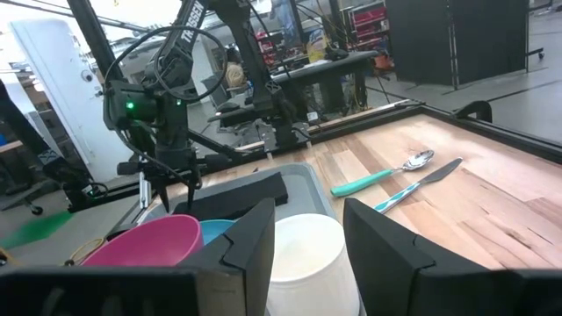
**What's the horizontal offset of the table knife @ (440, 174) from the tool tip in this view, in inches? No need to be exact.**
10 inches right

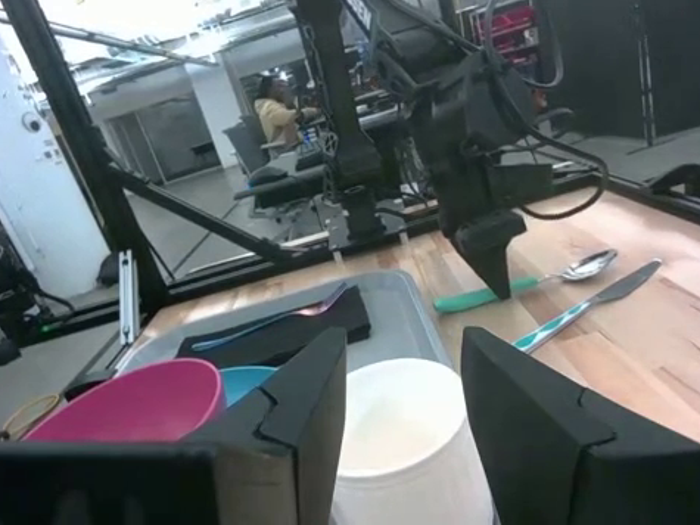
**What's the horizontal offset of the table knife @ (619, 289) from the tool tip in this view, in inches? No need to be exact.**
10 inches right

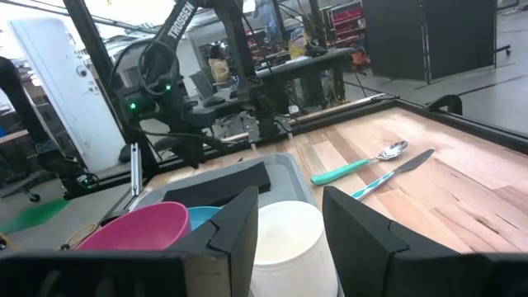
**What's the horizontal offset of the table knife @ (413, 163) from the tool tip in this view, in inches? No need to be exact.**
10 inches right

